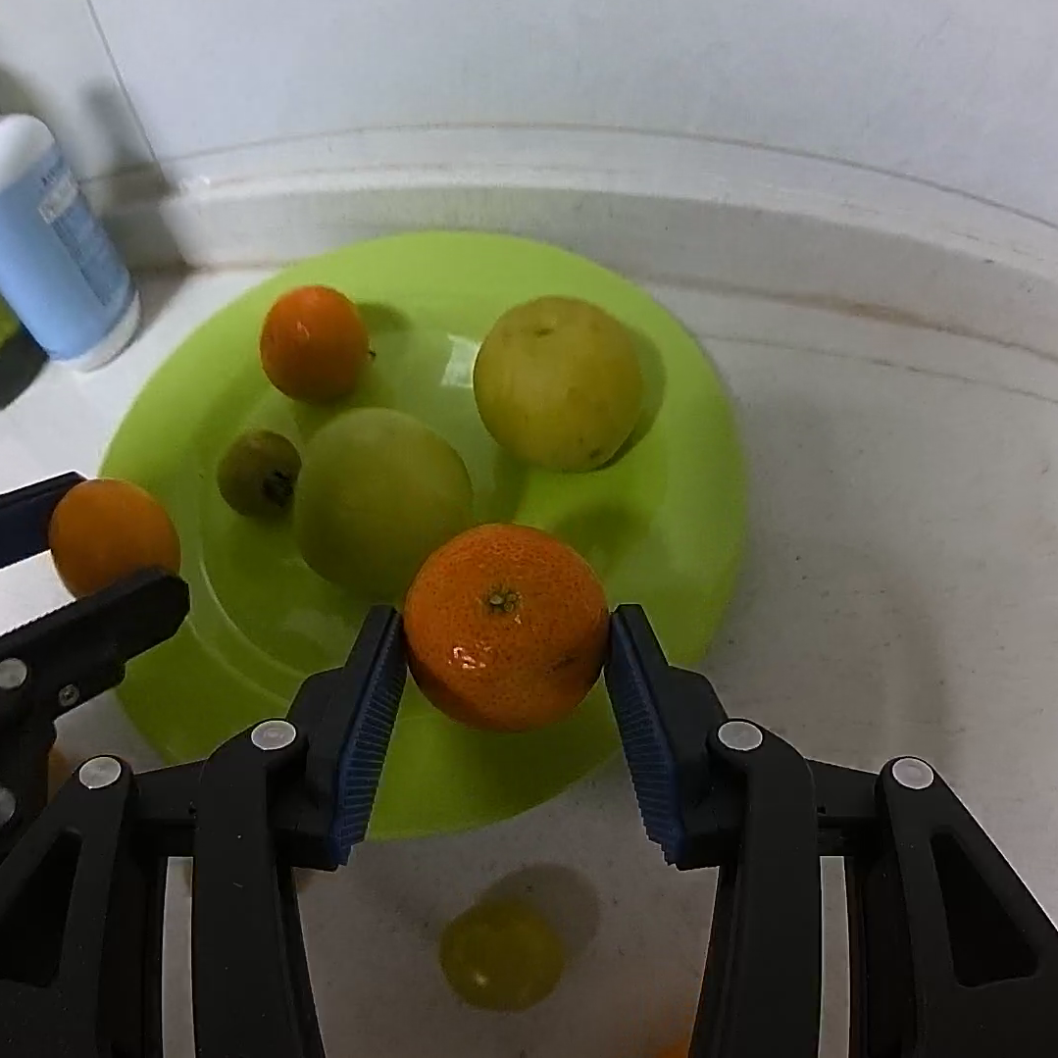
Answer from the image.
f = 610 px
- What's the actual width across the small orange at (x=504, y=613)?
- Around 3.8 cm across.
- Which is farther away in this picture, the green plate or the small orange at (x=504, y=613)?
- I'd go with the green plate.
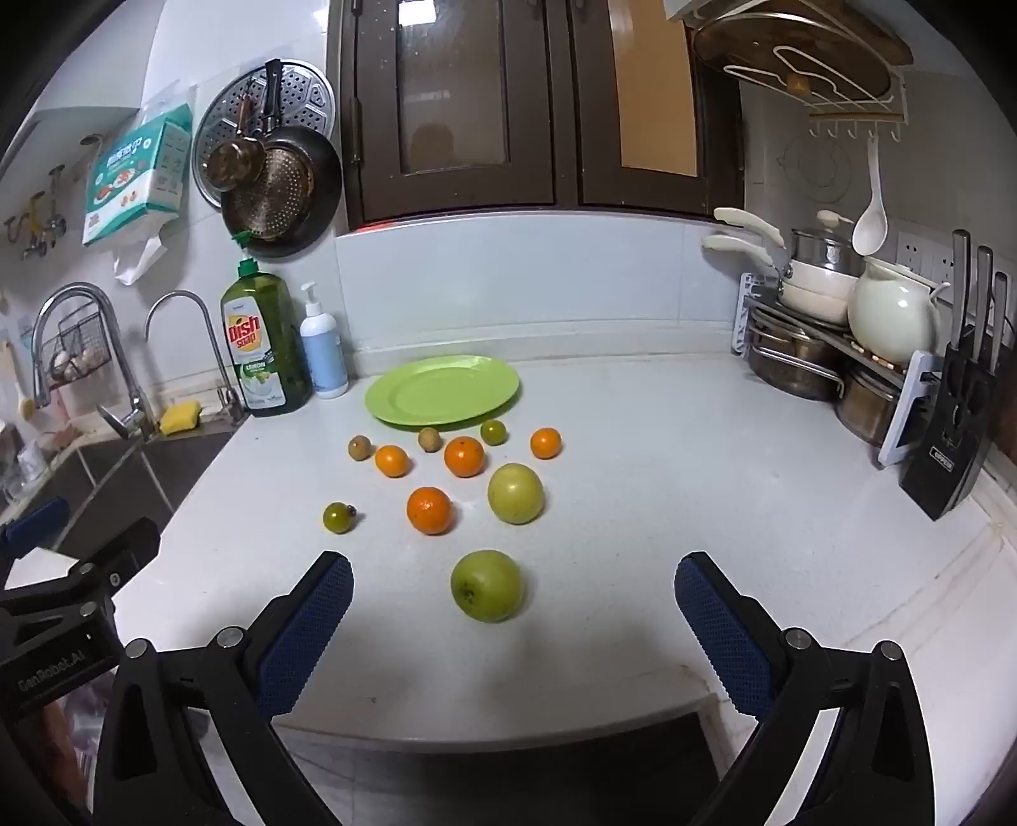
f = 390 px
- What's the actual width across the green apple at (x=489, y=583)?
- Around 4.9 cm across.
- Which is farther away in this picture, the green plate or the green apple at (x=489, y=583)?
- I'd go with the green plate.
